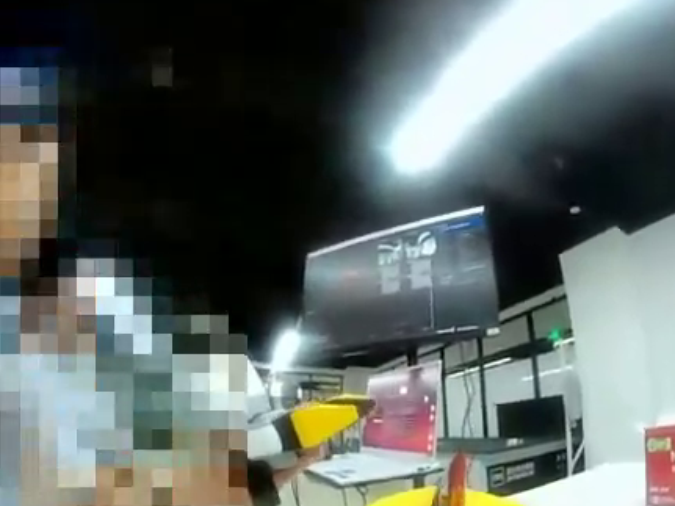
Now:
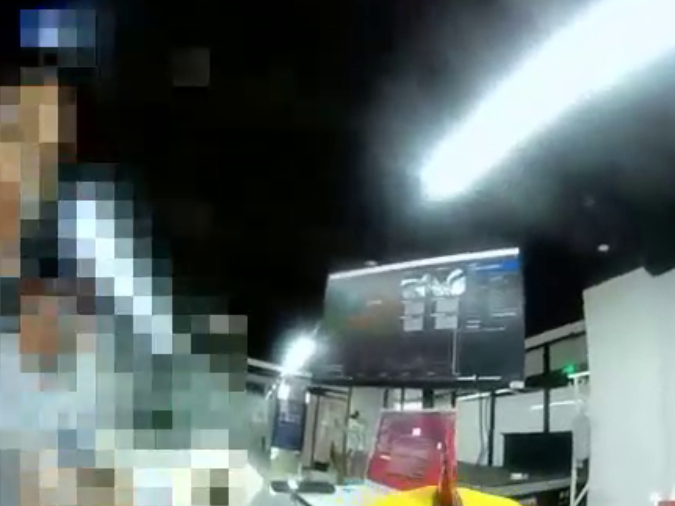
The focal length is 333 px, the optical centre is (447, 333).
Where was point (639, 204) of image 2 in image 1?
[606, 165]
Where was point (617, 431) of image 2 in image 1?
[607, 389]
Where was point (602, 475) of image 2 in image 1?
[595, 430]
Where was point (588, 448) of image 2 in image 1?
[580, 409]
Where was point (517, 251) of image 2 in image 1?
[483, 209]
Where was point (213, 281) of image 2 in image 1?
[195, 286]
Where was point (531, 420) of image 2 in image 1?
[522, 390]
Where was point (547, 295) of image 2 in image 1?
[524, 262]
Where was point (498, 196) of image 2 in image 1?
[469, 165]
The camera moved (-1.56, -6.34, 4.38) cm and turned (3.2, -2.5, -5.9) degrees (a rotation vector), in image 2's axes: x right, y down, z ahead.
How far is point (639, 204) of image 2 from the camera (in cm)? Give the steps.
Match in image 1: (606, 165)
Lens distortion: too large to triangulate
Depth by eye ≈ 205.4 cm
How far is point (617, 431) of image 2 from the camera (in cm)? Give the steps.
Match in image 1: (607, 389)
Lens distortion: too large to triangulate
Depth by eye ≈ 247.4 cm
